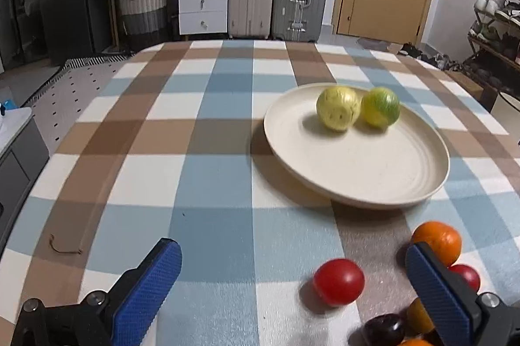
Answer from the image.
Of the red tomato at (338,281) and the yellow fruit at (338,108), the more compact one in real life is the red tomato.
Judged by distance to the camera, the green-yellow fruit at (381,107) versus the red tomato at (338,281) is farther.
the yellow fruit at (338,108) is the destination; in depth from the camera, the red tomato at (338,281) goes farther
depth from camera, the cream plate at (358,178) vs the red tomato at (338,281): farther
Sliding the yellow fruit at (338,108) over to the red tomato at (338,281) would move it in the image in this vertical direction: down.
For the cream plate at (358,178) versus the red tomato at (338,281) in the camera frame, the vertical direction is up.
